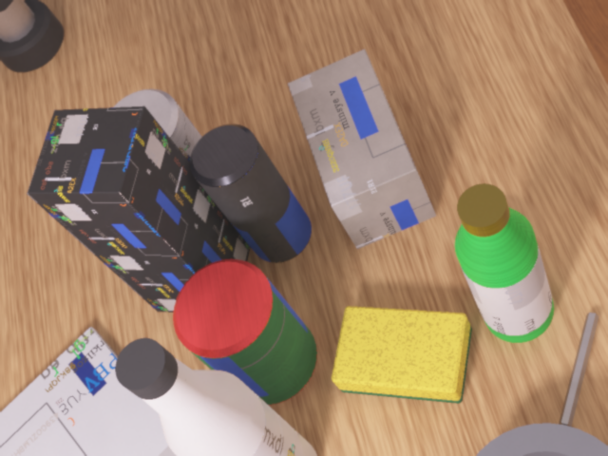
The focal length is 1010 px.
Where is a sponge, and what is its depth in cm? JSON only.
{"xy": [403, 353], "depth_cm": 72.4}
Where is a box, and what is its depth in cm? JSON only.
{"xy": [131, 199], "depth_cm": 66.1}
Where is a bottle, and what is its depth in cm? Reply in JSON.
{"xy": [204, 407], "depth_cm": 58.7}
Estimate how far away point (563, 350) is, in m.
0.716
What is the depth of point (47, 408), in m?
0.817
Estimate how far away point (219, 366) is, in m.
0.695
